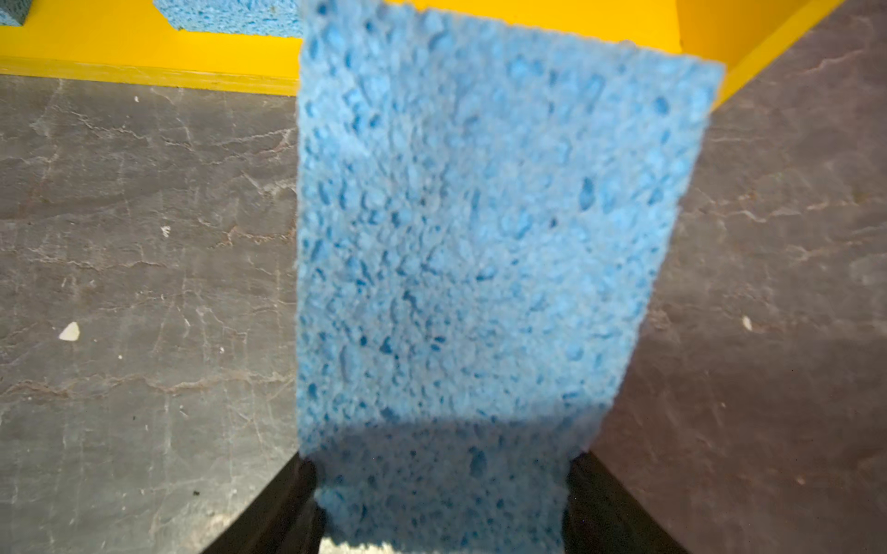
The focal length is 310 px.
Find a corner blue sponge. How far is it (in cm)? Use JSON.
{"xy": [497, 148], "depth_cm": 5.6}
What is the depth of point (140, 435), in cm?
13.8
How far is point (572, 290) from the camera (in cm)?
6.3
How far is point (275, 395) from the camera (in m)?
0.142
